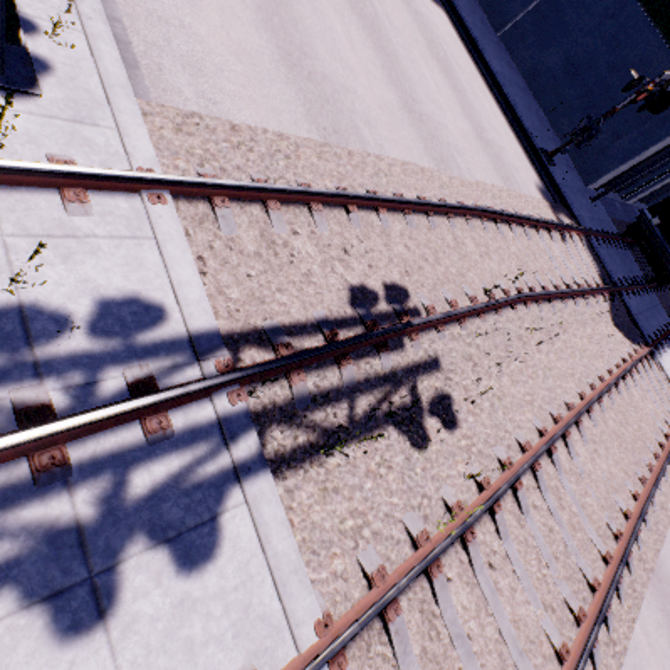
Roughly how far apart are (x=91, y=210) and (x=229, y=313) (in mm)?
1529

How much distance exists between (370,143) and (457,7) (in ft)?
43.8

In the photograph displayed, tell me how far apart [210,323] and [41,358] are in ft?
4.80

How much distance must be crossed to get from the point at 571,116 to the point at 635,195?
27.3 feet

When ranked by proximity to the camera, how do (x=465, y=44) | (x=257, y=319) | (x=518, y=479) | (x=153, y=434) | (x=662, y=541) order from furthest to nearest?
1. (x=465, y=44)
2. (x=662, y=541)
3. (x=518, y=479)
4. (x=257, y=319)
5. (x=153, y=434)

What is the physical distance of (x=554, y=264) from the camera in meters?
13.6

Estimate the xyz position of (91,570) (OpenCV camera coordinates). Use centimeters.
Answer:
(-153, 147, 375)

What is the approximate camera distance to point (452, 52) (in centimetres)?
1649

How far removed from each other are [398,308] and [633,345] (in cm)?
1081

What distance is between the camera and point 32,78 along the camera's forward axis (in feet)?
15.9

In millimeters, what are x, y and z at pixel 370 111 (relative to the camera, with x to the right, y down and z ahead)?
(716, -4455, 10196)

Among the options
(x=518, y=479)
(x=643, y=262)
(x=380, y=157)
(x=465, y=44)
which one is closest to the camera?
(x=518, y=479)

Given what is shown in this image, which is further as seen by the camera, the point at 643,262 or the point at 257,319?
the point at 643,262

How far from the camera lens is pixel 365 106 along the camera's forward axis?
33.2 ft

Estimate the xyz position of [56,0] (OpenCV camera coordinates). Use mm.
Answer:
(-2888, -3499, 5472)

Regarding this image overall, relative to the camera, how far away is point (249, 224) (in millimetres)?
6168

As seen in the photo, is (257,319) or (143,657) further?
(257,319)

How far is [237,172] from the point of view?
6.38 meters

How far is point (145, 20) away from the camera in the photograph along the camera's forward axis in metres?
6.72

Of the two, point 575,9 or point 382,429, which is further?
point 575,9

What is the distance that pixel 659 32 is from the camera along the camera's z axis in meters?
18.0

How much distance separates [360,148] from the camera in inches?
364

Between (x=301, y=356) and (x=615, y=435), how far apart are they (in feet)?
28.5
